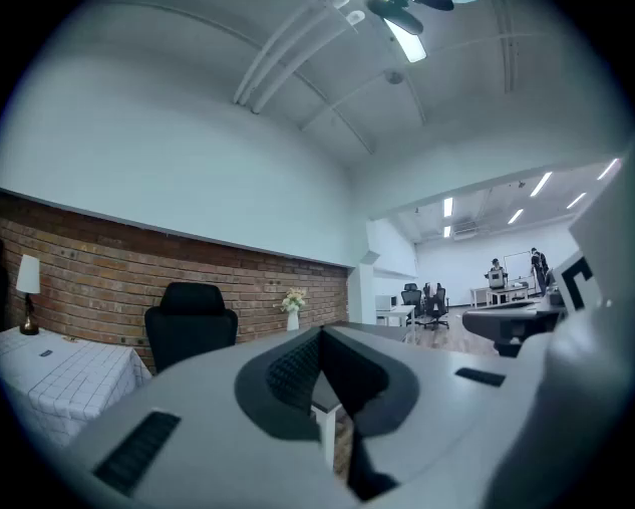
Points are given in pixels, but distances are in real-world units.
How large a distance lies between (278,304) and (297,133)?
1908mm

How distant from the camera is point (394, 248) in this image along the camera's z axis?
3422 millimetres

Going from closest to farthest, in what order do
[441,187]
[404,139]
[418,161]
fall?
1. [441,187]
2. [418,161]
3. [404,139]

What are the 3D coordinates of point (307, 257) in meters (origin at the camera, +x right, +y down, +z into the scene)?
(-0.089, 0.027, 1.343)

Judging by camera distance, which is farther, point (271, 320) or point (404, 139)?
point (404, 139)

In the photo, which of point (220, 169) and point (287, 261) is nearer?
point (220, 169)

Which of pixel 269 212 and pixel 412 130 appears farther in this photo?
pixel 412 130

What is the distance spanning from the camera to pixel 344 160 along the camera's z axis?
2.20m

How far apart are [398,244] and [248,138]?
13.134 ft

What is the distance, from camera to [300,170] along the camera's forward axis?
1461mm

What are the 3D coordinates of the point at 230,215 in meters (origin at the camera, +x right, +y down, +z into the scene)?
(-0.564, -0.254, 0.888)

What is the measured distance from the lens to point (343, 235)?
6.110 feet

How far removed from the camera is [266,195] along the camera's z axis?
1.12m

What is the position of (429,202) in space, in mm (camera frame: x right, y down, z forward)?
(1420, -663, 1608)

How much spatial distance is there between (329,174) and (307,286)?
147.0 centimetres

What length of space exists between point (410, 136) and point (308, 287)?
2500 millimetres

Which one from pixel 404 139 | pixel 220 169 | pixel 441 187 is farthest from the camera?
pixel 404 139

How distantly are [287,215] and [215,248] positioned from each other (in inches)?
24.50

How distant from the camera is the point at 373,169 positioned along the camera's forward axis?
2026 millimetres

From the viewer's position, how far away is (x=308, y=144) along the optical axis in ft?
5.43

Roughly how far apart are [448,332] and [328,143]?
4.36 m

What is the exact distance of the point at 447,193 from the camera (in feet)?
4.55

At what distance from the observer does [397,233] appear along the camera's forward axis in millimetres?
3977
